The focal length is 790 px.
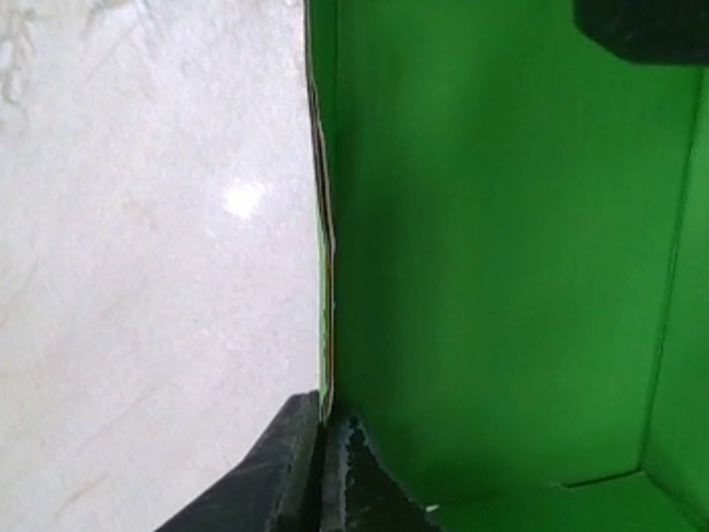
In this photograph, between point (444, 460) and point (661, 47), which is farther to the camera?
point (444, 460)

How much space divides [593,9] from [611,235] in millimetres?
78

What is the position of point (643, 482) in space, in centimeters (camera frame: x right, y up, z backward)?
(6.5, -4.9, -17.4)

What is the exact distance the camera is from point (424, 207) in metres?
0.143

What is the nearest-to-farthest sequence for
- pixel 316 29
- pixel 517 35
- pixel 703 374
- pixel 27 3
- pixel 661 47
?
pixel 661 47 < pixel 316 29 < pixel 517 35 < pixel 703 374 < pixel 27 3

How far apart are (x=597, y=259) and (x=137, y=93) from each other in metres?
0.156

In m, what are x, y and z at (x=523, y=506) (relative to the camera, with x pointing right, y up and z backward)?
(0.036, -0.052, -0.167)

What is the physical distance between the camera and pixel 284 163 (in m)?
0.225

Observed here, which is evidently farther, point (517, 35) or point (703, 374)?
point (703, 374)

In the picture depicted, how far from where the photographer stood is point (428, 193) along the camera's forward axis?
142 millimetres

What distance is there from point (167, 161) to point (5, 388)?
12.3cm

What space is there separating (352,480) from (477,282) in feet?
0.207

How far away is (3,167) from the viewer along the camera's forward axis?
0.281 meters

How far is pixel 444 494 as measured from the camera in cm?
16.4

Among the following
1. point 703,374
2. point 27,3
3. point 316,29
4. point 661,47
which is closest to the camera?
point 661,47

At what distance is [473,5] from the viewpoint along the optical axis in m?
0.133

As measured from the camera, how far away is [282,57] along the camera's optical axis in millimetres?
220

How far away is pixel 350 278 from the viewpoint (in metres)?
0.141

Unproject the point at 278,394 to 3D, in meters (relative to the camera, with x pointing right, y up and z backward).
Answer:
(-0.023, -0.039, -0.239)

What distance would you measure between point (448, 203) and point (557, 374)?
0.047 metres

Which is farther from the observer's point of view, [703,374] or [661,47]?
[703,374]

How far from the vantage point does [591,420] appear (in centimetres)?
17.1

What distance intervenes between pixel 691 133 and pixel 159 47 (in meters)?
0.157
